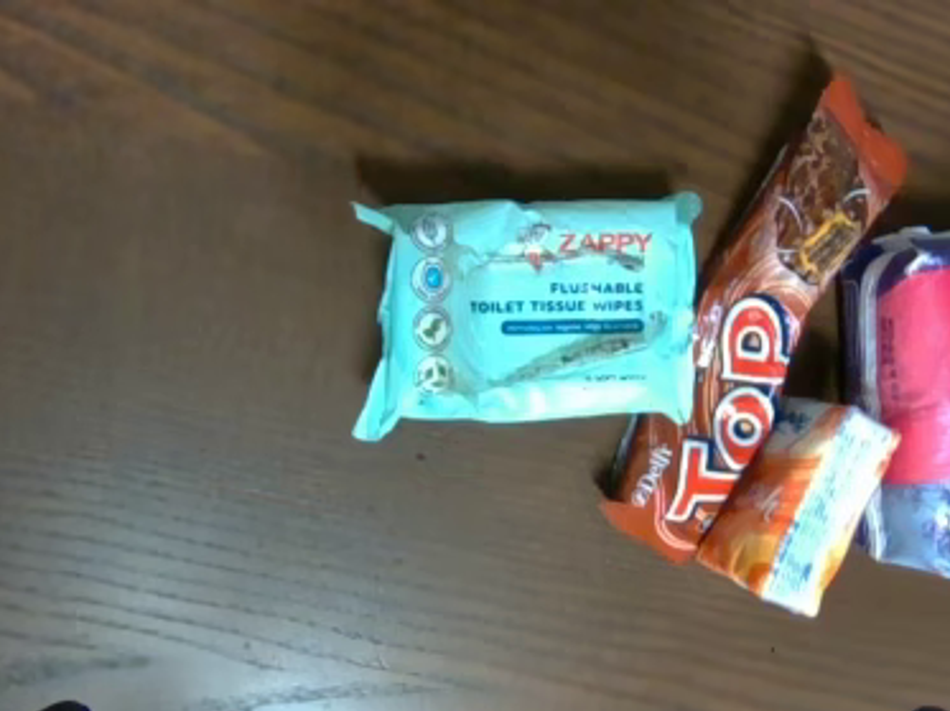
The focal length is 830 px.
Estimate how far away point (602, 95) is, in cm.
29.8
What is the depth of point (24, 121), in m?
0.262
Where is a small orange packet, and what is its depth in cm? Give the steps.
Position in the image: (775, 544)
Edges: (752, 590), (844, 406)
Span in pixels = √((844 − 752)² + (590 − 406)²) = 206 px
Real span ≈ 7.2 cm
Distance from the camera = focal length × real span / span in pixels = 830 × 7.2 / 206 = 29.0 cm
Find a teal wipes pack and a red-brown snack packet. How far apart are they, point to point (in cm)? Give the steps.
Teal wipes pack: pixel (538, 294), depth ≈ 27.5 cm
Red-brown snack packet: pixel (826, 192), depth ≈ 29.1 cm
Difference in the image plane ≈ 11.0 cm
Depth difference = 29.1 − 27.5 = 1.6 cm
Total distance = √(difference in the image plane² + depth difference²) = √(11.0² + 1.6²) = 11.1 cm
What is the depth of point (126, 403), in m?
0.282
